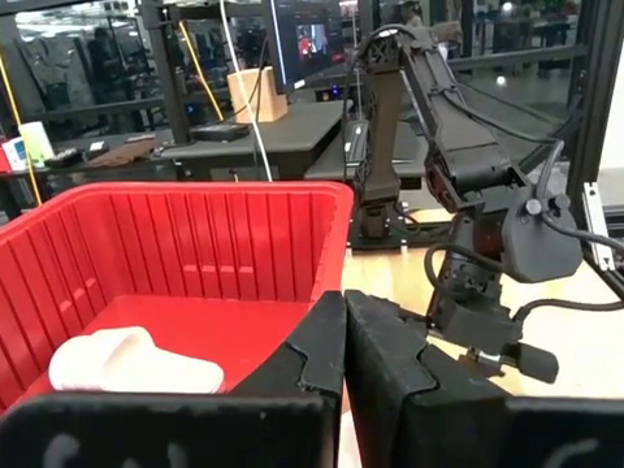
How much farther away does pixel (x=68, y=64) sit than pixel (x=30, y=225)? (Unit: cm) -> About 322 centimetres
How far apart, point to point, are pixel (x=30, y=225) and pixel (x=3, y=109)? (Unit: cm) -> About 432 centimetres
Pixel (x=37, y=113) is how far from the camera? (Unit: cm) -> About 397 centimetres
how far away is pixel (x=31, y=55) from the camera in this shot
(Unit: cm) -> About 377 centimetres
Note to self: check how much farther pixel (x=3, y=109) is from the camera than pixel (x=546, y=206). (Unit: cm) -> About 354 centimetres
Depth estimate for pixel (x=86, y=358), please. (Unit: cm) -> About 53 centimetres
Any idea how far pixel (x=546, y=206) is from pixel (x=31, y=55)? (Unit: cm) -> About 468 centimetres
